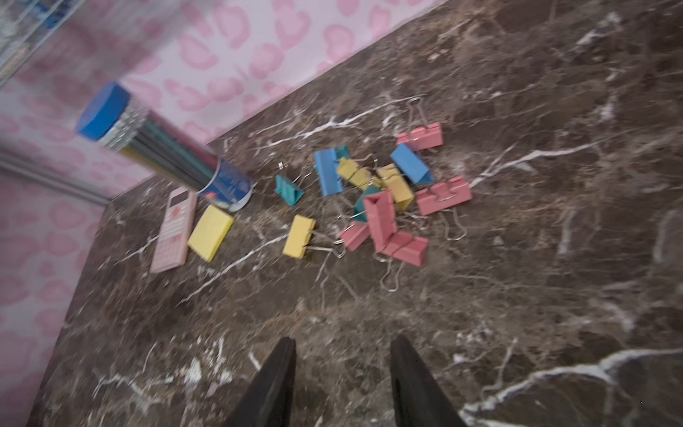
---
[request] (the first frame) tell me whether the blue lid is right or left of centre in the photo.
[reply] Left
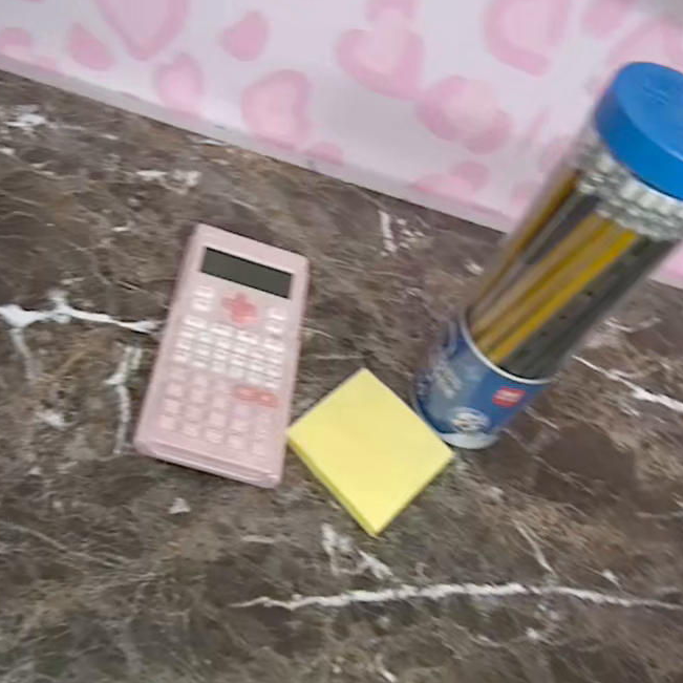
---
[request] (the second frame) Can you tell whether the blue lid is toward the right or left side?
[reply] Right
